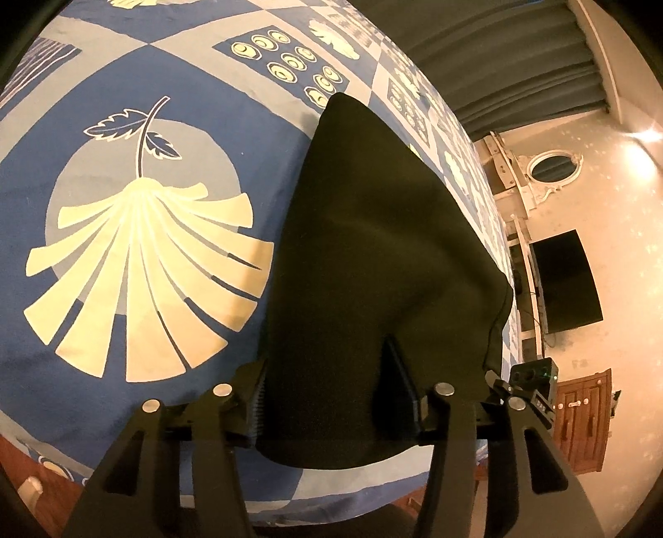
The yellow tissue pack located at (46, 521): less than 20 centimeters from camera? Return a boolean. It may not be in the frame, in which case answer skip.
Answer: skip
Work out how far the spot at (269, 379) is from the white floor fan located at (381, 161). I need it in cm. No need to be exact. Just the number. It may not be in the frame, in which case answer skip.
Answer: skip
What's the distance between the spot at (405, 374) and the spot at (312, 242), in cm? No need to be exact. Just the number.
Answer: 8
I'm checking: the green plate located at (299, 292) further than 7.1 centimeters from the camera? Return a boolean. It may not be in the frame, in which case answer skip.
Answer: skip
Checking: how far is the pants located at (373, 257) from my camera right now, in cm? No need to be exact. Just the number. It may not be in the frame, in which case answer skip.
Answer: 14
